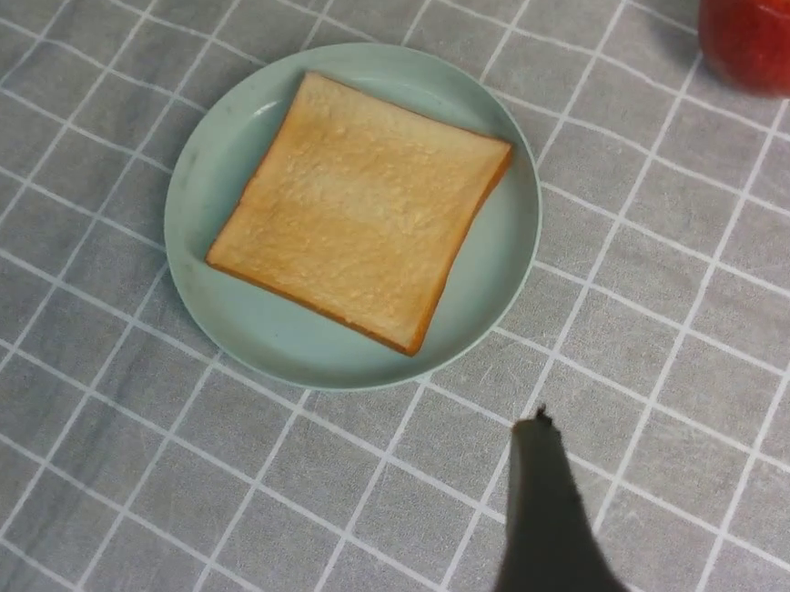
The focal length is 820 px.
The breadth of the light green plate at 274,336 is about 18.8 centimetres.
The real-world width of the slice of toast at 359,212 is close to 10.4 centimetres.
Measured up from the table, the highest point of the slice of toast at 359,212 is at 3.8 centimetres.
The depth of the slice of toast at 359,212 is 39.1 centimetres.
